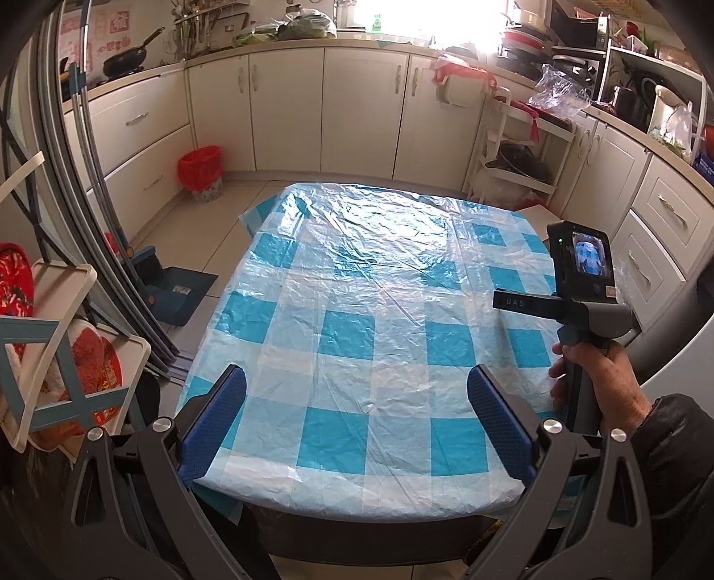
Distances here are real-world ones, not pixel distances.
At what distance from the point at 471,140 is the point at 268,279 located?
122.1cm

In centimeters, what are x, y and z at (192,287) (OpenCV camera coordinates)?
(-57.0, -1.2, 84.6)

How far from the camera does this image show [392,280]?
34.3cm

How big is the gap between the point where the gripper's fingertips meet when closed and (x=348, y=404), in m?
0.121

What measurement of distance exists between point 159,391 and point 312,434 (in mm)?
412

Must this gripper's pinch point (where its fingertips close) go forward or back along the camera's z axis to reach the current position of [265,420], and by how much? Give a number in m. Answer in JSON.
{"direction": "forward", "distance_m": 0.081}

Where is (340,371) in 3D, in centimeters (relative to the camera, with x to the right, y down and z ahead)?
(-1.4, 7.7, 25.4)

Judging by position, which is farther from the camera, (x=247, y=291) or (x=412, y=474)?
(x=247, y=291)

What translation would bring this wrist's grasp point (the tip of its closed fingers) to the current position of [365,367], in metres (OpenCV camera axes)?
(0.010, 0.040, 0.129)

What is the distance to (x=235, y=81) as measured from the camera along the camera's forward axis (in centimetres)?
95.4

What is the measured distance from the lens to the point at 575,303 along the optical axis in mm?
187

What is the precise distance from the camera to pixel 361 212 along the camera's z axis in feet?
1.450

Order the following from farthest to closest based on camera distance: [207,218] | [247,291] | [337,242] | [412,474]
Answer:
[207,218], [337,242], [247,291], [412,474]

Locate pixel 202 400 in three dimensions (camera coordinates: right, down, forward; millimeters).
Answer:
(-54, 39, 81)

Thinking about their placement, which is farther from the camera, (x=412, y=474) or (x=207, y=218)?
(x=207, y=218)

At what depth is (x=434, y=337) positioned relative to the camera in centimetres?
28.8

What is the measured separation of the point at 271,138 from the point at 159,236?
2.420ft

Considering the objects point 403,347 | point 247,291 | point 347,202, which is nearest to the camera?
point 403,347

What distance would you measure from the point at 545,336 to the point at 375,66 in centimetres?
120.4

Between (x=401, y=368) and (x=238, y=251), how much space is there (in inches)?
36.46

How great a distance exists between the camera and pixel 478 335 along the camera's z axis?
292mm

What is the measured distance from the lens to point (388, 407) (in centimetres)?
23.1

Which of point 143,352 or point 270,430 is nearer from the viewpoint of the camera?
point 270,430

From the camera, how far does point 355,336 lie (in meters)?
0.283

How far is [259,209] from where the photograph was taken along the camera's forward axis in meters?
0.554

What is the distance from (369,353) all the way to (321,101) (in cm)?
122.5

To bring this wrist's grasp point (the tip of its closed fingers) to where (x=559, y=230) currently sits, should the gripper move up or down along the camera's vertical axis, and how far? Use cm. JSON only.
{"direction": "up", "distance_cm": 9.4}
